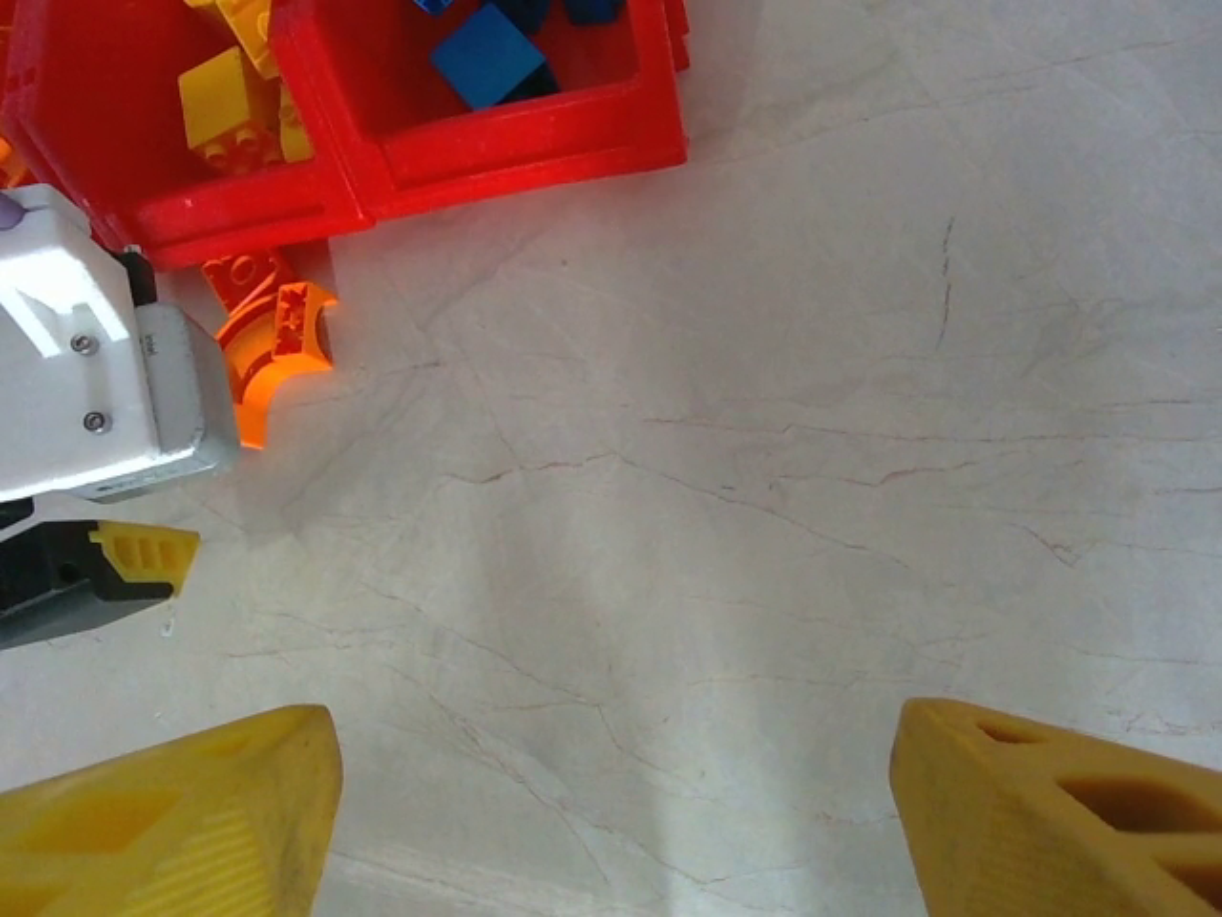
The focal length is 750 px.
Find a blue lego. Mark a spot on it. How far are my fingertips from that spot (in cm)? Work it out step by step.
Where the fingertips would meet: at (614, 743), depth ≈ 9.3 cm
Blue lego: at (489, 62), depth ≈ 27.0 cm
Ahead = object depth - fingertip depth = 27.0 - 9.3 = 17.7 cm
Right of the fingertips ≈ -4.2 cm
Down from the fingertips ≈ -17.9 cm
Distance = sqrt(ahead^2 + right^2 + down^2) = sqrt(17.7^2 + (-4.2)^2 + (-17.9)^2) = 25.5 cm
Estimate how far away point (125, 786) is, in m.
0.07
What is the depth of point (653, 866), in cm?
23.8
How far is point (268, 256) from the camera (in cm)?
31.2
